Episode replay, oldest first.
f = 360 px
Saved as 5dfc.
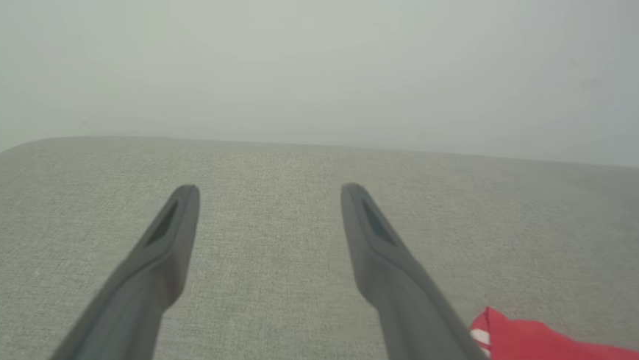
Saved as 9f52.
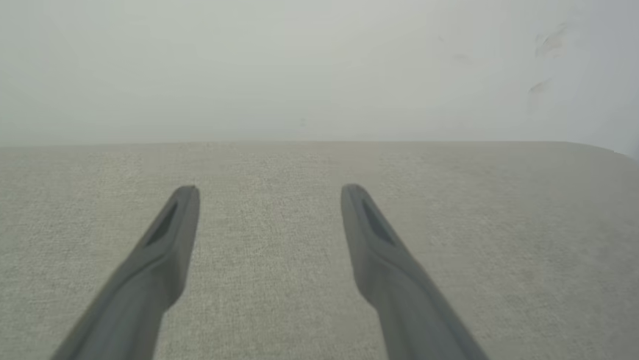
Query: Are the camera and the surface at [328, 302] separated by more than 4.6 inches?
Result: Yes.
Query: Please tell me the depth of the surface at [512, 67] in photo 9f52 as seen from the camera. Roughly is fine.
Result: ~28 inches.
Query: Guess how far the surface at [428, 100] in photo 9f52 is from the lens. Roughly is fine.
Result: ~27 inches.
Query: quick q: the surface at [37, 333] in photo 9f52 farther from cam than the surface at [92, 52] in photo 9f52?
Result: No.
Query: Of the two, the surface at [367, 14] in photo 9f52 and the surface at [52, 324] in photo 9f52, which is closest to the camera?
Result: The surface at [52, 324] in photo 9f52.
